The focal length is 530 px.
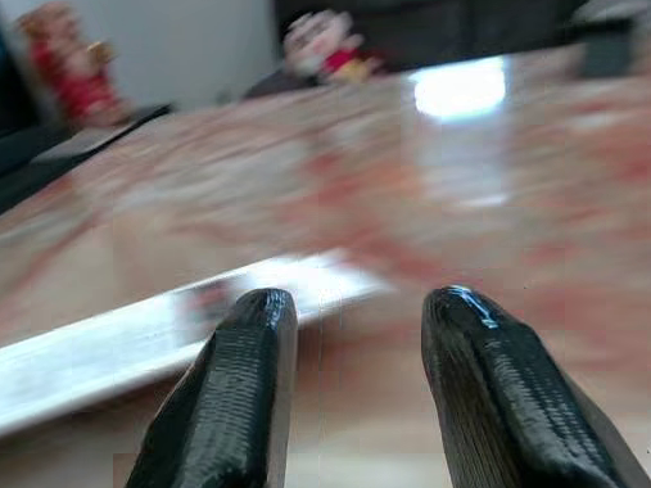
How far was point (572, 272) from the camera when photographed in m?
0.277

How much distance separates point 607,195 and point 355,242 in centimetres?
17.0

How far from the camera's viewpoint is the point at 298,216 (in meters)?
0.415

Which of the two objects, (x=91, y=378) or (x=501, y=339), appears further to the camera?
(x=91, y=378)

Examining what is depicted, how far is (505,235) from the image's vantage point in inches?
12.78

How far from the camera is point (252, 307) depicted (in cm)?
8.4

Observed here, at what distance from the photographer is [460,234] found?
337 mm

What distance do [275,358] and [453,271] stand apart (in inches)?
9.48

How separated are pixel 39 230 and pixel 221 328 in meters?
0.513

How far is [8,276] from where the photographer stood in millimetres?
424

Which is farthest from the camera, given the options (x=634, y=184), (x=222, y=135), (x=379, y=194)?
(x=222, y=135)

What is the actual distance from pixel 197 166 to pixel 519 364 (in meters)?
0.578

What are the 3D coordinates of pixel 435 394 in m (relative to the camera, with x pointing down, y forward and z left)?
(0.028, 0.096, -0.020)

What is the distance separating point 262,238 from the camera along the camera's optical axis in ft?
1.277

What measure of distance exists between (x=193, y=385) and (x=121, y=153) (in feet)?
2.444

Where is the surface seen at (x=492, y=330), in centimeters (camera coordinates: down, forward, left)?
(1.3, 7.5, -2.4)

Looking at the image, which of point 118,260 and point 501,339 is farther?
point 118,260

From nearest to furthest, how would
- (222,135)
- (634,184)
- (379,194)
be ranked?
1. (634,184)
2. (379,194)
3. (222,135)

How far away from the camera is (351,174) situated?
478mm

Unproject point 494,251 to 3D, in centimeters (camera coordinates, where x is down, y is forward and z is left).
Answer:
(0.4, 31.1, -10.1)

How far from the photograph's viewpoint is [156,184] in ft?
1.893

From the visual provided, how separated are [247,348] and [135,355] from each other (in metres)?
0.179

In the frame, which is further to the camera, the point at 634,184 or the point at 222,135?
the point at 222,135
